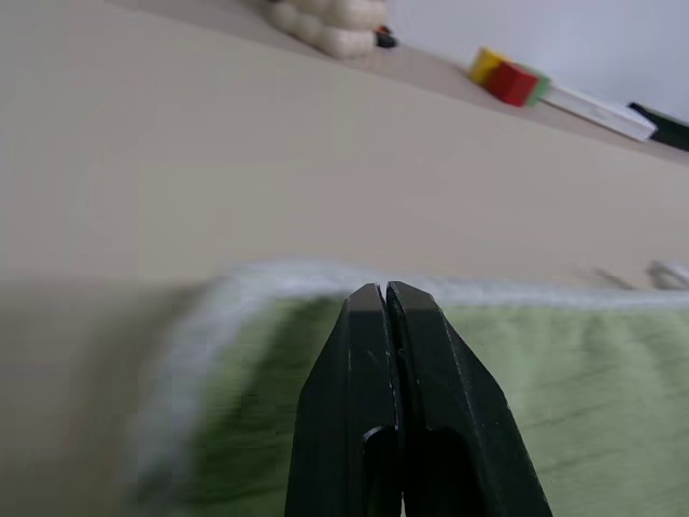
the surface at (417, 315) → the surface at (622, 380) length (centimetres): 9.3
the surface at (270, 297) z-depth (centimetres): 9.7
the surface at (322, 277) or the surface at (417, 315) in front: surface at (417, 315)
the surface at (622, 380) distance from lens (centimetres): 12.9
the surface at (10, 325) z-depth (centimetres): 9.3
